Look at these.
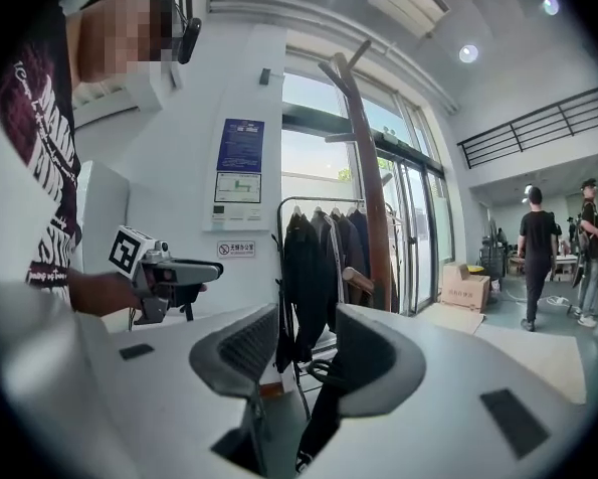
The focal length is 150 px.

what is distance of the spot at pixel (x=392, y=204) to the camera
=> about 178.8 cm
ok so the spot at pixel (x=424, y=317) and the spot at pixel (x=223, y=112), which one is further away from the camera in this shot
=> the spot at pixel (x=424, y=317)
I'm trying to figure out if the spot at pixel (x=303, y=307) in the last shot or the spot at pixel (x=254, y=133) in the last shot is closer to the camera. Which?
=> the spot at pixel (x=303, y=307) in the last shot
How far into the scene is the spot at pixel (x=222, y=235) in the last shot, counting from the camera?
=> about 90.3 cm
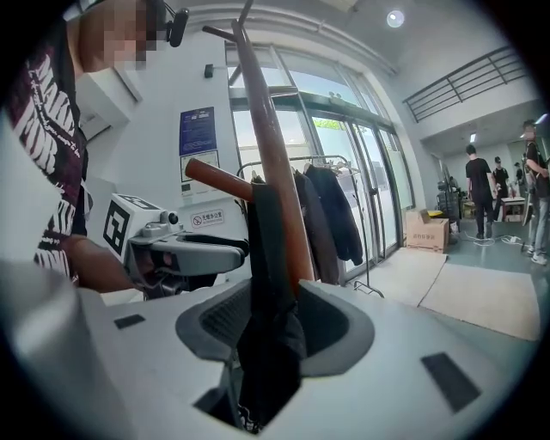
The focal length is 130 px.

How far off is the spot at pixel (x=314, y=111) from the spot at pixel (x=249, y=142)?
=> about 108.2 cm
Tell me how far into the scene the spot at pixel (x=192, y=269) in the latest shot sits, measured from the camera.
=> about 12.3 cm
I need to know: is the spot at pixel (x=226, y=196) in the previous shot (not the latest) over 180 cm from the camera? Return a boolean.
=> false
